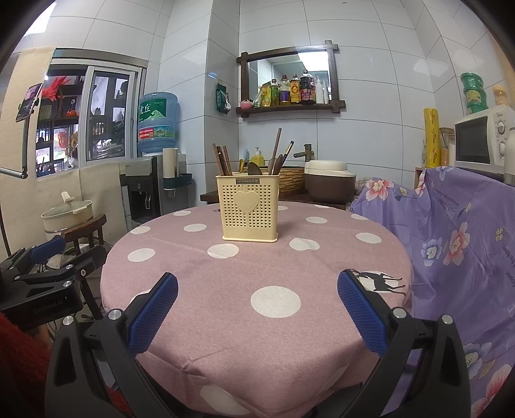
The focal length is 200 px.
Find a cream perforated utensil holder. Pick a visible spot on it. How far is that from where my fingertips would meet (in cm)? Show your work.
Where the fingertips would meet: pixel (259, 270), depth ≈ 12.9 cm
Cream perforated utensil holder: pixel (248, 207), depth ≈ 43.9 cm
Forward = object depth - fingertip depth = 43.9 - 12.9 = 31.0 cm
Right of the fingertips ≈ -2.3 cm
Down from the fingertips ≈ -5.6 cm
Straight-line distance = √(forward² + right² + down²) = √(31.0² + (-2.3)² + (-5.6)²) = 31.6 cm
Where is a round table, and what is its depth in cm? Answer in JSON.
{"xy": [225, 309], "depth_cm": 24.2}
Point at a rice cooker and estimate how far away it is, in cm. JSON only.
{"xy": [328, 182], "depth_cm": 78.0}
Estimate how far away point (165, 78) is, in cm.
108.6
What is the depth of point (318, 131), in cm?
117.8
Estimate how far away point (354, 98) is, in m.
1.006
